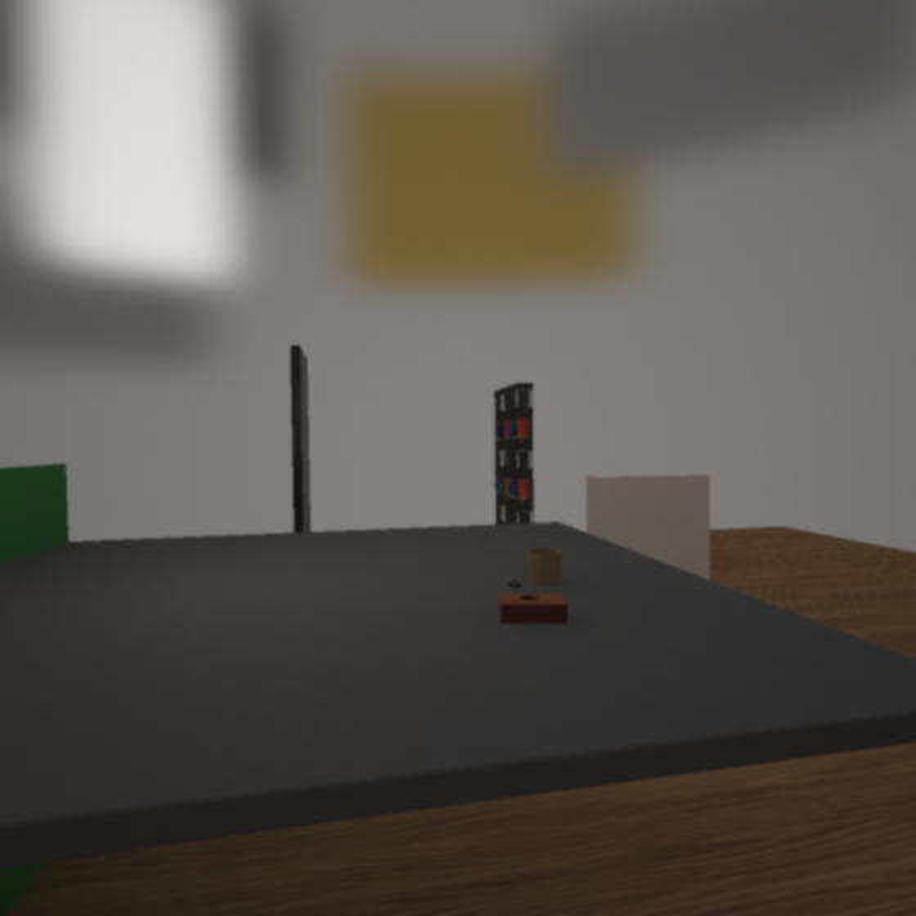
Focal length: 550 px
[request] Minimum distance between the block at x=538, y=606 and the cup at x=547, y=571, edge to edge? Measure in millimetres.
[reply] 139 mm
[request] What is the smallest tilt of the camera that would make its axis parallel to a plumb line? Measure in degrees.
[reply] 88°
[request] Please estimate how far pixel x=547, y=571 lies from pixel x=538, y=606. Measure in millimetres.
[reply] 195 mm
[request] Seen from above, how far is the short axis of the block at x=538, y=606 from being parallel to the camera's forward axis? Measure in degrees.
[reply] 3°
